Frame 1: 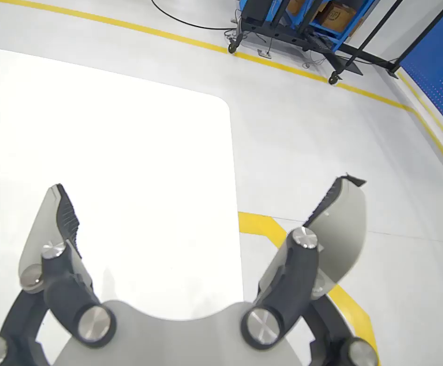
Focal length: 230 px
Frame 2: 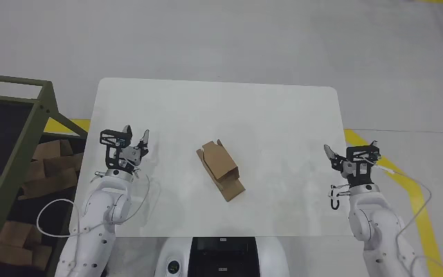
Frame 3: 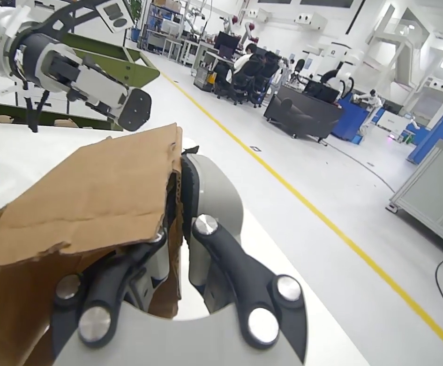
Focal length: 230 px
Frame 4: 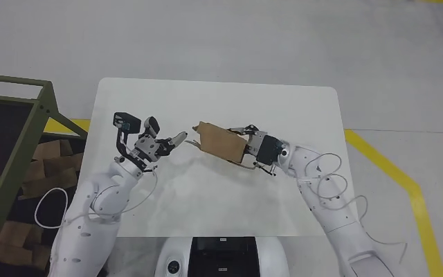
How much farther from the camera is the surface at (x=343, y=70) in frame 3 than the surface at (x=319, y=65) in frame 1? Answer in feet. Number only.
5
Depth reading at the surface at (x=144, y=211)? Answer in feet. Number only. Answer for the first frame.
1
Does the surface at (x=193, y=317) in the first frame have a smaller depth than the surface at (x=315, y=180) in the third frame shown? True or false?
true
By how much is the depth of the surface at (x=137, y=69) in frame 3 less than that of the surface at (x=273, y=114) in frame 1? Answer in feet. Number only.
3
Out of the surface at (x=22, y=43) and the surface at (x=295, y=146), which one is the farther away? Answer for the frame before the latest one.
surface at (x=295, y=146)
